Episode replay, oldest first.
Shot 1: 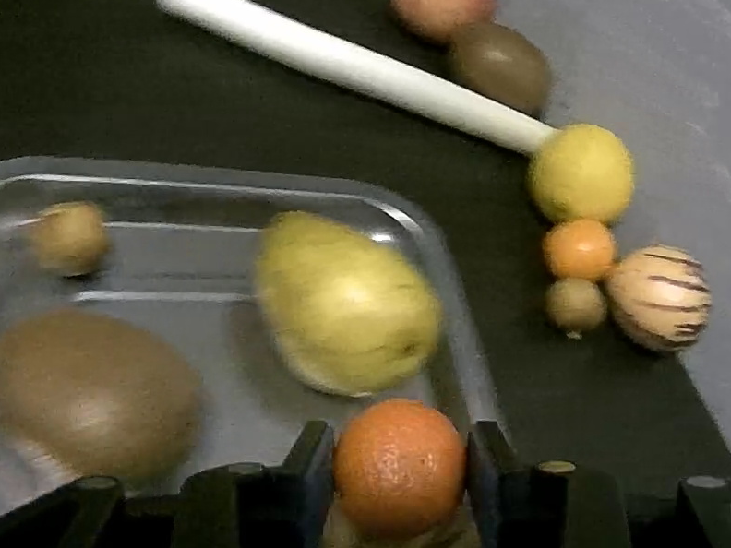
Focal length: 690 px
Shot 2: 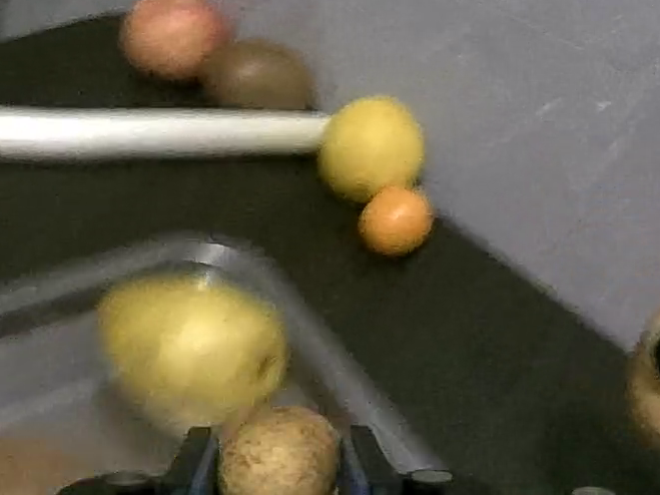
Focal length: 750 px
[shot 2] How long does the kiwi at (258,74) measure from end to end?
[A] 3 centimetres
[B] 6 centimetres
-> B
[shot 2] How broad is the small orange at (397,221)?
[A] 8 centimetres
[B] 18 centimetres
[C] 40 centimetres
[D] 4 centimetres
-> D
